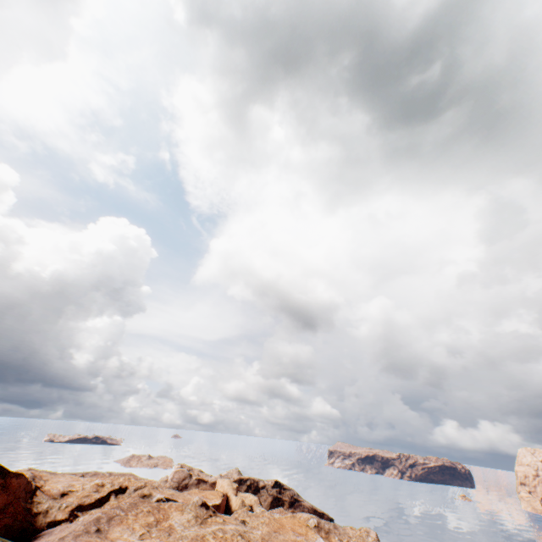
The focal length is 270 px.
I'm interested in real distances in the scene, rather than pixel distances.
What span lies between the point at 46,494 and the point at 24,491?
28.5 ft

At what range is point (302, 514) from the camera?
63.4 metres

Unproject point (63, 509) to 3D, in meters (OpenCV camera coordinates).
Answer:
(-36.77, 42.33, 48.12)

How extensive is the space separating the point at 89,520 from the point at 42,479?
31012 millimetres

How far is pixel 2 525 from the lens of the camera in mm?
38094

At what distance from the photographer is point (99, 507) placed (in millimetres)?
52844

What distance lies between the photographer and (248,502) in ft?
238

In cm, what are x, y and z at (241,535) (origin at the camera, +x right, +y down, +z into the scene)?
(-410, 3714, 3803)

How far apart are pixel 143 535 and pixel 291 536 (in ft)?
74.0

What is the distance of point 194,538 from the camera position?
3659 cm

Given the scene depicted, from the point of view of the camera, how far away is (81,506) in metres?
50.4

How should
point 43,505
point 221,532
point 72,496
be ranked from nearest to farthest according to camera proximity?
point 221,532, point 43,505, point 72,496

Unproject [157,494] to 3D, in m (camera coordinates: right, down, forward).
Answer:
(-23.33, 45.87, 55.50)

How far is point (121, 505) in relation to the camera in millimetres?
46219

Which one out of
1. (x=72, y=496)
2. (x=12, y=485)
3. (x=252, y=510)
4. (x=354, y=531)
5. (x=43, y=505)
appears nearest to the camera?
(x=12, y=485)

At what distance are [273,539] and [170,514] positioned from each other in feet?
64.2

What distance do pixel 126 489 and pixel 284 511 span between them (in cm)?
3671

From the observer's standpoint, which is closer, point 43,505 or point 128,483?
point 43,505

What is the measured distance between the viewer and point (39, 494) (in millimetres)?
50094

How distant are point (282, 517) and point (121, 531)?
85.8 ft

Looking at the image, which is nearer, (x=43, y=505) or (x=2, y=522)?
(x=2, y=522)

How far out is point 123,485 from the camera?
61.7 meters

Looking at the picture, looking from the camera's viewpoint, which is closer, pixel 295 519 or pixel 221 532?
pixel 221 532
